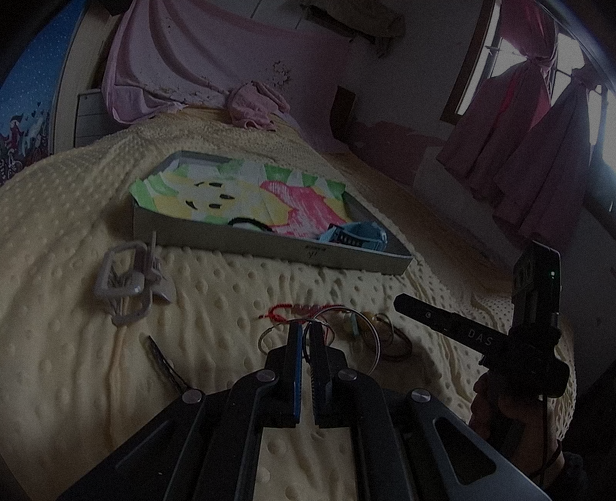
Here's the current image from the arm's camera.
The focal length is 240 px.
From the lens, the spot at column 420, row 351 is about 208mm away.
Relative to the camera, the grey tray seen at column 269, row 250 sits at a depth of 227mm.
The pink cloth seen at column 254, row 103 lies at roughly 987mm from the camera.
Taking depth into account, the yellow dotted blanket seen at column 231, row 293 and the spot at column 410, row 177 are 1366mm apart.
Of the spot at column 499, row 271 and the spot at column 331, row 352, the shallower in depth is the spot at column 331, row 352.
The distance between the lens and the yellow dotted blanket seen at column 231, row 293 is 180mm.
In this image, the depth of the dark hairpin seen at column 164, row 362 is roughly 122mm.
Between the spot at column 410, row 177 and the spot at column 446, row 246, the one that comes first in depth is the spot at column 446, row 246.
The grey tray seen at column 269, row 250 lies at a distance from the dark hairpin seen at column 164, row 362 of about 141mm.
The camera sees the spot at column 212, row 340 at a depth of 149mm.
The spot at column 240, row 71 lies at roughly 1102mm from the camera.
